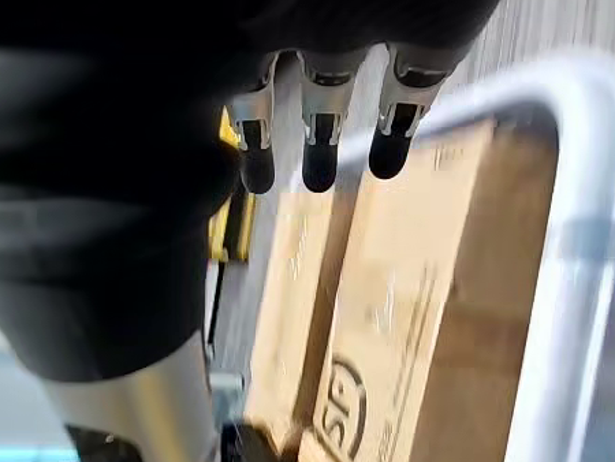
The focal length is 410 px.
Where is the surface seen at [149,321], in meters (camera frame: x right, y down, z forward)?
(-0.028, 0.016, 0.070)

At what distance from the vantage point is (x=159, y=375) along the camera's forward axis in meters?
0.07

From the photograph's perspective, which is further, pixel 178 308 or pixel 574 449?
pixel 574 449

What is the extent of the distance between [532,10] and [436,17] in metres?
0.84

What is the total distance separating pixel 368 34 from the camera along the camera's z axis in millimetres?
69

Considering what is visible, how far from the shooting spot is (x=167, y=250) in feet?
0.21

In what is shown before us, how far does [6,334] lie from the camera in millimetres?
63

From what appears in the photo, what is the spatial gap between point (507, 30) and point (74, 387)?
0.91m

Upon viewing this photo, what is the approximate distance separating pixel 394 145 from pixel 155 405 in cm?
10.8

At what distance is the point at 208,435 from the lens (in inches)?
3.78

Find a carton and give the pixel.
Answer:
[435, 319]

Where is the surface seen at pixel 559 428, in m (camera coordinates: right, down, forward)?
(0.130, 0.103, 0.215)

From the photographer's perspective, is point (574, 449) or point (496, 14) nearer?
point (574, 449)

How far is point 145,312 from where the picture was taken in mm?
68

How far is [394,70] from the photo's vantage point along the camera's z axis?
0.365 feet

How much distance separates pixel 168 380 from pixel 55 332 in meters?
0.02

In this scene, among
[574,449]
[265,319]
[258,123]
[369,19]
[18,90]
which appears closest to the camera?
[18,90]

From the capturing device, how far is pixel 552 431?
21.6 cm
